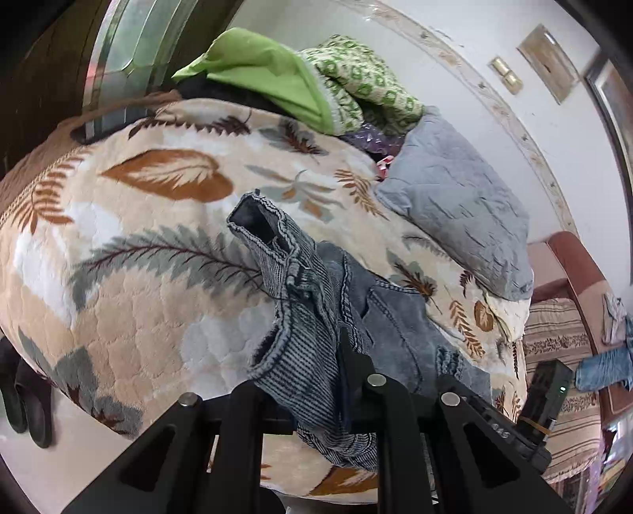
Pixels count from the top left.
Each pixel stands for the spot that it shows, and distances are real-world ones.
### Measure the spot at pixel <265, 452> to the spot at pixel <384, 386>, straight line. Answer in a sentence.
A string stretched from the spot at pixel <265, 452> to the spot at pixel <384, 386> would measure 5.9 inches.

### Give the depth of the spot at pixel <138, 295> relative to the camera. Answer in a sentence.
From the viewpoint of this photo, the spot at pixel <138, 295> is 6.1 inches away.

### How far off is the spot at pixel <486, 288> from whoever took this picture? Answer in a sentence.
The distance from the camera to the spot at pixel <486, 288> comes out to 25.5 inches.

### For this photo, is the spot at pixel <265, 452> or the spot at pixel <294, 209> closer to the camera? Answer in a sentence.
Between the spot at pixel <294, 209> and the spot at pixel <265, 452>, the nearer to the camera turns out to be the spot at pixel <265, 452>.

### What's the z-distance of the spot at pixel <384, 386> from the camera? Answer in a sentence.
The range from the camera to the spot at pixel <384, 386> is 3.0 inches.

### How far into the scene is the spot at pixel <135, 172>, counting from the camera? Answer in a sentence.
The estimated depth of the spot at pixel <135, 172> from the camera is 8.0 inches.

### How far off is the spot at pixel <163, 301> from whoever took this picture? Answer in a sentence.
Seen from the camera, the spot at pixel <163, 301> lies at a depth of 6.5 inches.

